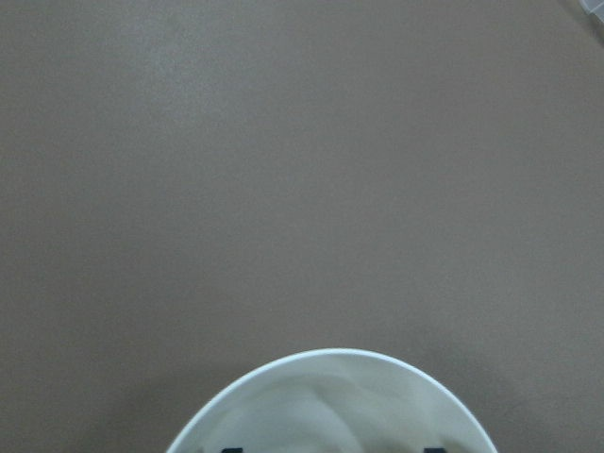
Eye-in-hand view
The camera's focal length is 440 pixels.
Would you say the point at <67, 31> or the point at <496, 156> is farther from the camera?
The point at <496, 156>.
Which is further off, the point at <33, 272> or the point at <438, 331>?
The point at <438, 331>.
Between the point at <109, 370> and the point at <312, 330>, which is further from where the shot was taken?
The point at <312, 330>.
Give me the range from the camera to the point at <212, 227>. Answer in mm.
Roughly 188 millimetres.
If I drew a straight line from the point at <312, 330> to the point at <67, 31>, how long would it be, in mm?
Roughly 172 millimetres.
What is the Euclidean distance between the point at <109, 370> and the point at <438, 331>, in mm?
Roughly 140 millimetres.
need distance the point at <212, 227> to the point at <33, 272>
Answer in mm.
Roughly 69 millimetres.
